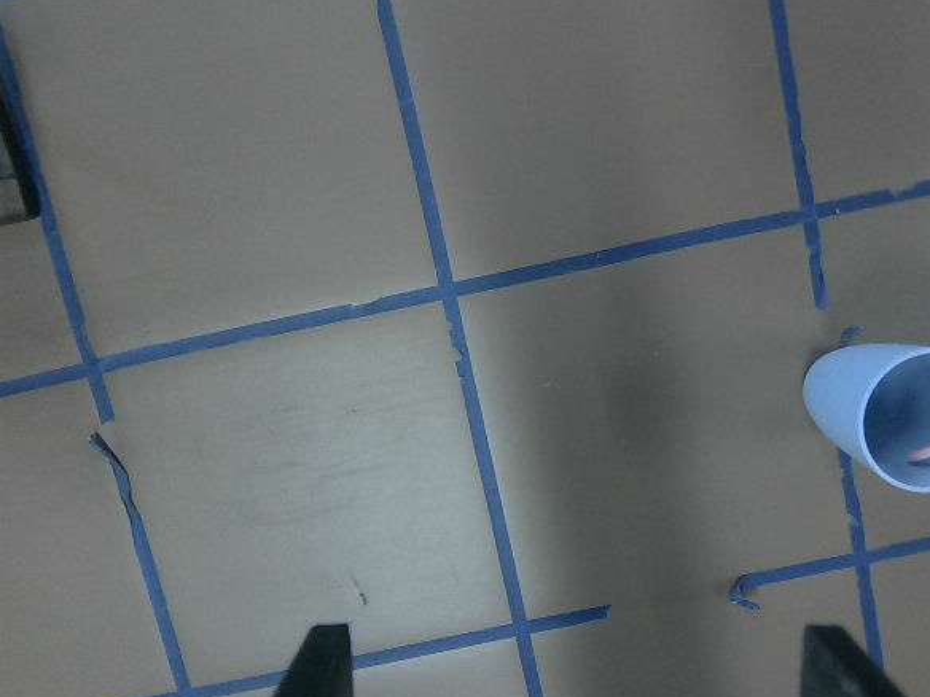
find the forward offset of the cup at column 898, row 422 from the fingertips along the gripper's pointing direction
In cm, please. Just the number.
31.7

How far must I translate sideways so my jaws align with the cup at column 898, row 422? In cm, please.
23.2 right

